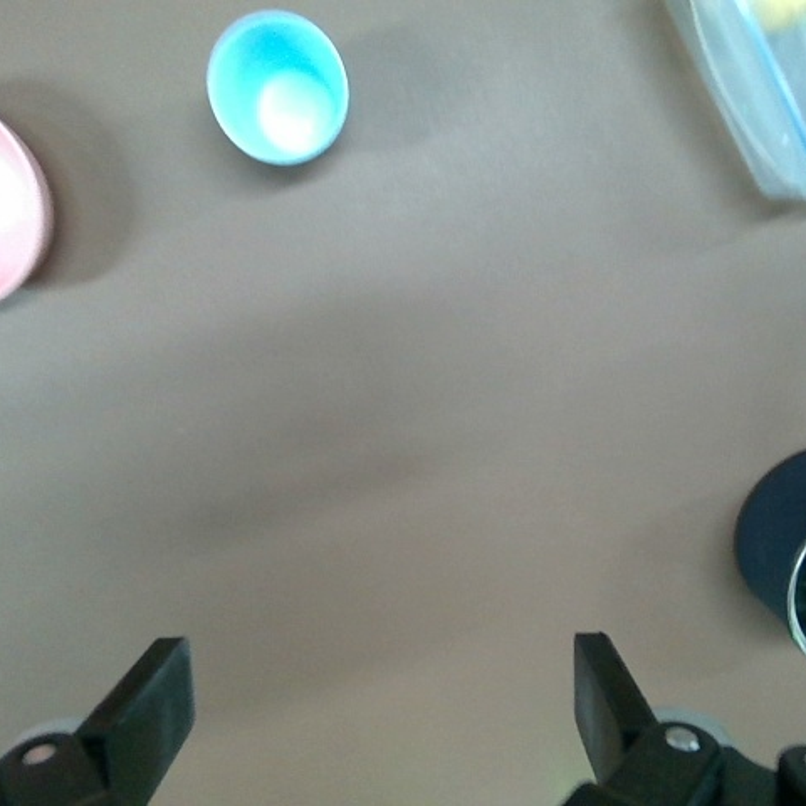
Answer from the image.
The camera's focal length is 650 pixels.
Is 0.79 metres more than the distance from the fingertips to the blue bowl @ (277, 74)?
yes
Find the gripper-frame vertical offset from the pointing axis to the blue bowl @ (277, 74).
up 0.246 metres
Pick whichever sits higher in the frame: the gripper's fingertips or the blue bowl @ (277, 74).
the blue bowl @ (277, 74)
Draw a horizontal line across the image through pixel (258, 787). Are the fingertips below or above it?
above
